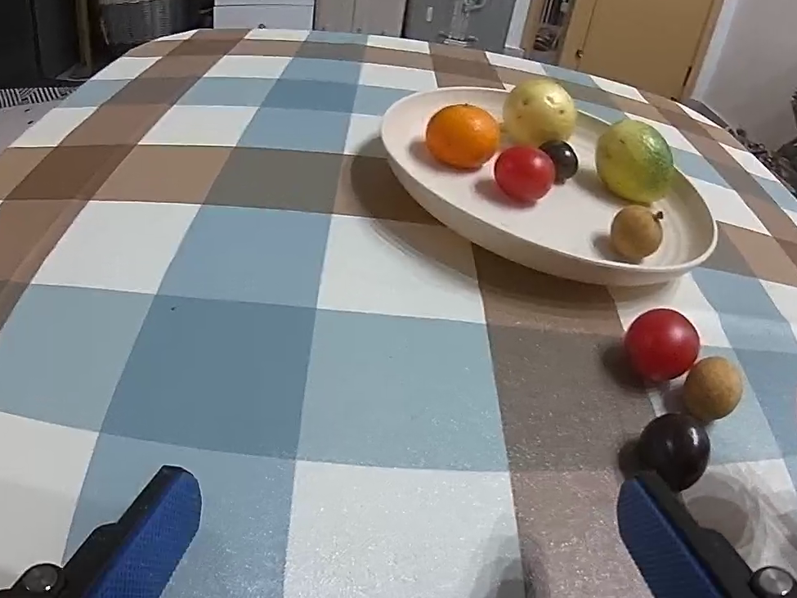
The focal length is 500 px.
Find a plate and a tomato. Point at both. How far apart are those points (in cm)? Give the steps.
Plate: at (584, 205), depth ~ 27.4 cm
Tomato: at (525, 173), depth ~ 24.5 cm
Offset in the image plane ~ 4.3 cm
Depth offset = 27.4 - 24.5 = 2.9 cm
Straight-line distance = sqrt(offset in the image plane**2 + depth offset**2) = sqrt(4.3**2 + 2.9**2) = 5.2 cm
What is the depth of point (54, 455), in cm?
12.7
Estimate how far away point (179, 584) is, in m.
0.111
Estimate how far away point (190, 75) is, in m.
0.356
